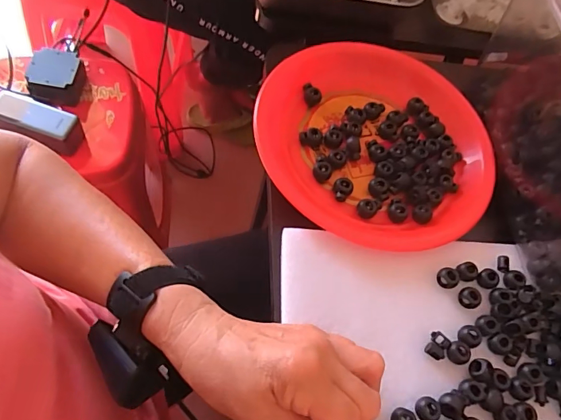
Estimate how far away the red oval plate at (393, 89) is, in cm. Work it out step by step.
Edges: (255, 146), (492, 146)
Actual span ≈ 23.0 cm
Apparent span = 492 - 255 = 237 px
Focal length ≈ 430 px
Depth = focal length * actual span / apparent span = 430 * 23.0 / 237 = 41.7 cm
